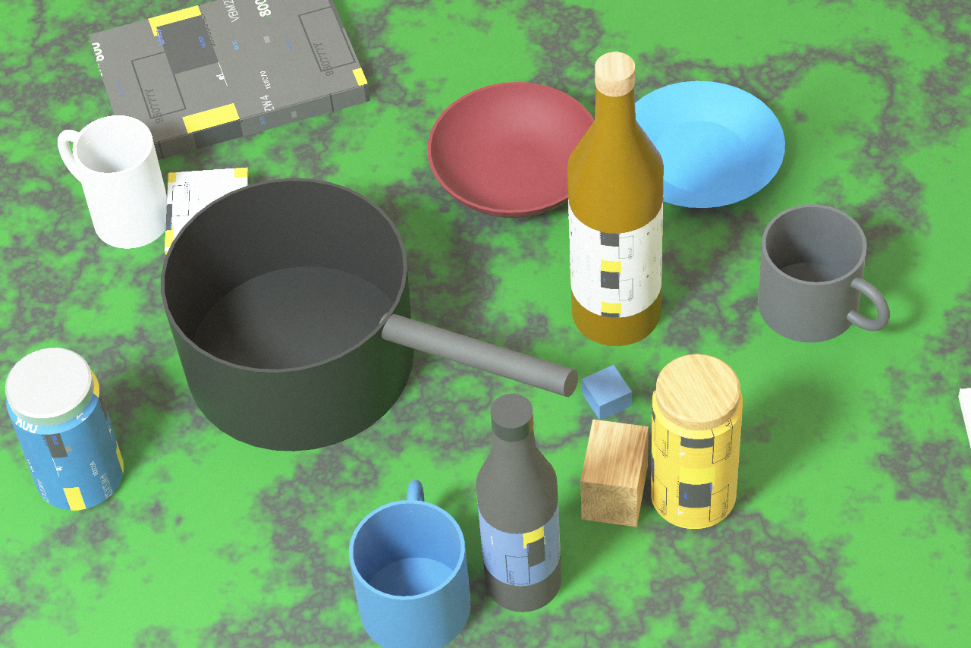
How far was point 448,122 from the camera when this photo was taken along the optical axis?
80.78 inches

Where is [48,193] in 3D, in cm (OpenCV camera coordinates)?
(-39.4, -11.8, 206.3)

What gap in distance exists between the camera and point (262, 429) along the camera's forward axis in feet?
6.10

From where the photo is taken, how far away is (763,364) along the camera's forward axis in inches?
75.22

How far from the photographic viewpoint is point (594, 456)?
179.6cm

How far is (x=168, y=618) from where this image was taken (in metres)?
1.79

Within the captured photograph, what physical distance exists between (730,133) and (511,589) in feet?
1.72

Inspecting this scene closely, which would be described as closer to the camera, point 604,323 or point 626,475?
point 626,475

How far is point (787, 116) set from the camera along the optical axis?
6.810 ft

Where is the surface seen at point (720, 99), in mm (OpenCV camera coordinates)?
(213, -203, 2072)

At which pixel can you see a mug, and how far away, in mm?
[815,259], 1962 mm

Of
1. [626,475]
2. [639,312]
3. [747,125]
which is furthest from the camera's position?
[747,125]

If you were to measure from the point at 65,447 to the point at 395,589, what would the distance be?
0.28m

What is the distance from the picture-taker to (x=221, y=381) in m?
1.82

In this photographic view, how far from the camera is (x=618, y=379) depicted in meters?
1.88

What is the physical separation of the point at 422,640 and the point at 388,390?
0.23 meters

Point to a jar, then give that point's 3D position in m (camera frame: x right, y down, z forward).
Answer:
[64,429], at (-0.325, 0.081, 1.763)

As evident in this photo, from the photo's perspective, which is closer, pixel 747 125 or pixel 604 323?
pixel 604 323

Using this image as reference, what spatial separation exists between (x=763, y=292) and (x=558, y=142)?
260 millimetres
